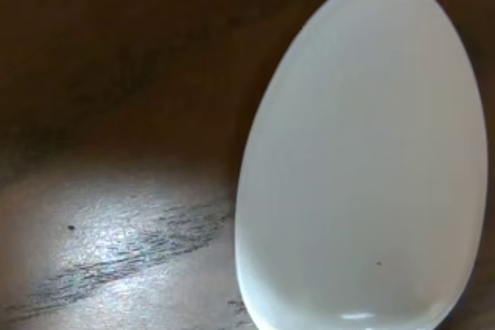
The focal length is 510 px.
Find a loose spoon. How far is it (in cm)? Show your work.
Position in the image: (366, 195)
Endpoints: (236, 225), (478, 243)
Apparent size = √((478 - 236)² + (243 - 225)²) = 243 px
True size ≈ 3.9 cm
Distance from the camera = focal length · true size / apparent size = 510 · 3.9 / 243 = 8.2 cm
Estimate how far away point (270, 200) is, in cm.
7.6
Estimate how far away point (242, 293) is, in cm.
8.3
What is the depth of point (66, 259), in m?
0.083
